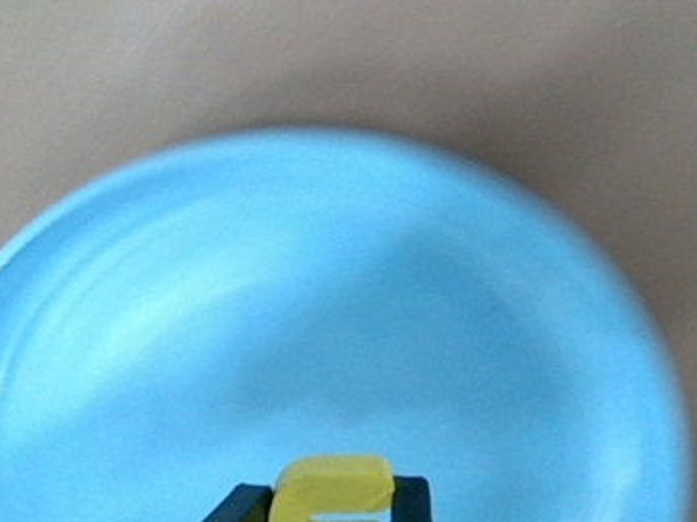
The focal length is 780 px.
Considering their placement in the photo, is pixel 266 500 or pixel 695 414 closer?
pixel 266 500

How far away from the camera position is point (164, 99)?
193 millimetres

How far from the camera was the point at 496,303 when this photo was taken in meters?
0.199

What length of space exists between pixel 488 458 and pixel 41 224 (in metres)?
0.129

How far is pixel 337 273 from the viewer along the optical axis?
20.0 cm

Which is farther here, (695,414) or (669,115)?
(695,414)

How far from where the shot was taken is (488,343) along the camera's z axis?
204mm

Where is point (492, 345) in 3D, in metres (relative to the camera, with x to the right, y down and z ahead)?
(0.038, 0.022, 0.204)

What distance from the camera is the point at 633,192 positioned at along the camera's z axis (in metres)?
0.200

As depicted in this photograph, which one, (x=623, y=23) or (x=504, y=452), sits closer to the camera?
(x=623, y=23)

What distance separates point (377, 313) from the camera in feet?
0.665

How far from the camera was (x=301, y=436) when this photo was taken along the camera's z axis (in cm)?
21.2

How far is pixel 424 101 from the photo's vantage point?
0.193 m

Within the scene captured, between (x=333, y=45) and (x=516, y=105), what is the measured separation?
0.158 feet

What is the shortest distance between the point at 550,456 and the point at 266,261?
9.3 centimetres

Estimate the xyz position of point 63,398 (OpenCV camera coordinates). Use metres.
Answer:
(-0.075, 0.036, 0.208)

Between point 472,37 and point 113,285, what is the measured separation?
108 mm

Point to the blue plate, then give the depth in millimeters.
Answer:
[123, 317], 202 millimeters
